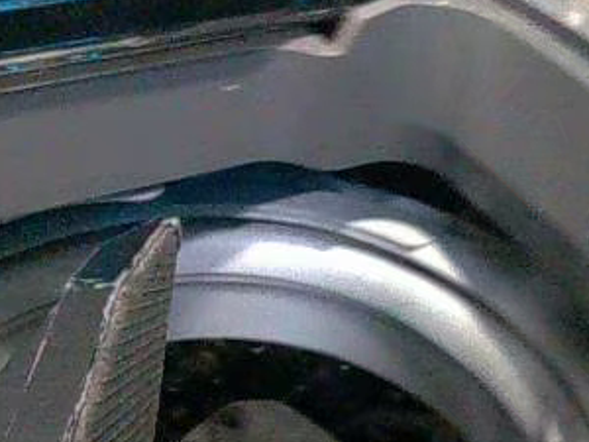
What's the as-the-crow-flies distance from pixel x=552, y=38 to pixel x=220, y=266, in centimeters? -> about 22.4cm
What's the as-the-crow-flies distance from pixel x=211, y=276 to pixel x=148, y=187, in centimeters? -> about 7.1cm
What's the as-the-crow-flies distance from pixel x=421, y=307 to pixel x=271, y=130, in centimeters? -> about 14.3cm
Between pixel x=552, y=38 and pixel x=220, y=266, how much farther out is the latter, in centimeters? -> about 9.6cm
Depth check: which is nearer the camera, pixel x=489, y=77 or pixel x=211, y=276? -> pixel x=489, y=77
What's the range from the camera to pixel x=271, y=130, in centimeters? -> about 43.0cm
